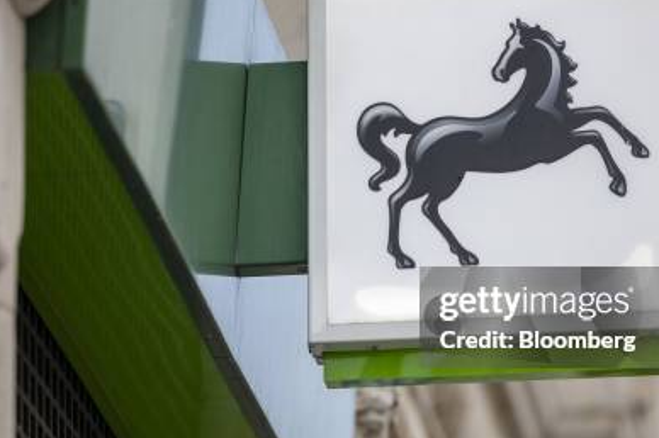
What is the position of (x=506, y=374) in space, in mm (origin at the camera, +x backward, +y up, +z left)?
(-7179, -425, -485)

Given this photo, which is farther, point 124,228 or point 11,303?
point 124,228

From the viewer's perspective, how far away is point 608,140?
24.2ft

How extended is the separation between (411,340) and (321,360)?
300 mm

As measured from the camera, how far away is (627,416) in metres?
21.8

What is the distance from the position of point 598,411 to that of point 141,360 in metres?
13.2

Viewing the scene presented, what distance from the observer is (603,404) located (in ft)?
69.7

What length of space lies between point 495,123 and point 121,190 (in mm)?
1120

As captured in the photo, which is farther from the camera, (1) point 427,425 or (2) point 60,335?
(1) point 427,425

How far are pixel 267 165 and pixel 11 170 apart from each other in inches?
77.3

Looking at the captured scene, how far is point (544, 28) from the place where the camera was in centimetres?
747

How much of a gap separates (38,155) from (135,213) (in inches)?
15.5

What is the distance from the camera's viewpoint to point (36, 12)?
6305 millimetres

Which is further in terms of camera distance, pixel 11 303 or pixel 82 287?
pixel 82 287

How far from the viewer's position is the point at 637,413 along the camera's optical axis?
22749 millimetres

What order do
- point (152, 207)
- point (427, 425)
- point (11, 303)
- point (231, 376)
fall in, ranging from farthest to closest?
1. point (427, 425)
2. point (231, 376)
3. point (152, 207)
4. point (11, 303)

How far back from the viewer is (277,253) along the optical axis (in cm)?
782

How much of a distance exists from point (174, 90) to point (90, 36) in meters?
0.98

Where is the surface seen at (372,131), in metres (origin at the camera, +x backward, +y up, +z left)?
(-7.45, 0.25, -0.12)

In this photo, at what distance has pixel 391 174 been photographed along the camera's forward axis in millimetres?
7371

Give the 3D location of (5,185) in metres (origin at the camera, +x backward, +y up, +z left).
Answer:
(-6.03, 0.08, 0.74)

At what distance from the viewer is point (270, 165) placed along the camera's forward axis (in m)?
7.95

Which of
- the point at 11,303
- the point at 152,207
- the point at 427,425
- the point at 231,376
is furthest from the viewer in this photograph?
the point at 427,425
